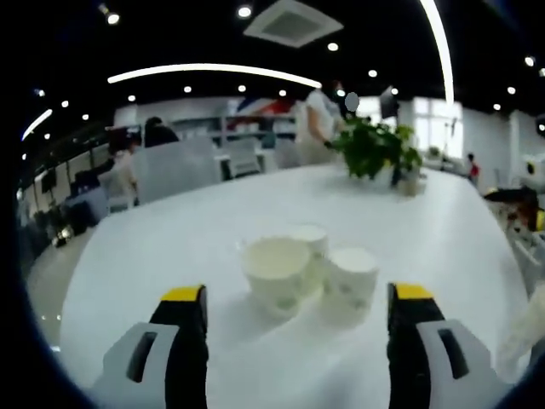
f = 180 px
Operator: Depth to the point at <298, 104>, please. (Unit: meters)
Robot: 5.696
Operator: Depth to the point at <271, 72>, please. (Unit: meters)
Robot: 3.093
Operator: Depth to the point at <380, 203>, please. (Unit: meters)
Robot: 0.547
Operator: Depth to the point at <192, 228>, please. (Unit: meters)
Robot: 0.419
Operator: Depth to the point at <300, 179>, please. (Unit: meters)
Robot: 0.898
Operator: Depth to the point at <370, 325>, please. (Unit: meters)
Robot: 0.169
